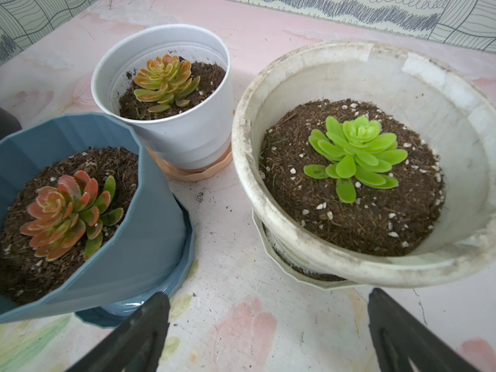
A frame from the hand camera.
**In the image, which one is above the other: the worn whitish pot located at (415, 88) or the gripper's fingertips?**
The worn whitish pot located at (415, 88).

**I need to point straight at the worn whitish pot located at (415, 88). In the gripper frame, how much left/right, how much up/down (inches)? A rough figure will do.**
5 inches to the right, 3 inches up.

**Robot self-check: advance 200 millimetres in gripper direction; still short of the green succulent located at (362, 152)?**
No.

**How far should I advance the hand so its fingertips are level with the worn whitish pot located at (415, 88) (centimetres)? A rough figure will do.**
~12 centimetres.

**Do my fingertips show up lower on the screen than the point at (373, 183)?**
Yes.

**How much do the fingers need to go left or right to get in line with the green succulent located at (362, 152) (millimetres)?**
63 millimetres to the right.

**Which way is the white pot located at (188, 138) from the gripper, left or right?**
Left.

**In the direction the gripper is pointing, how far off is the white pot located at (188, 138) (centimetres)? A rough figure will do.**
~13 centimetres.

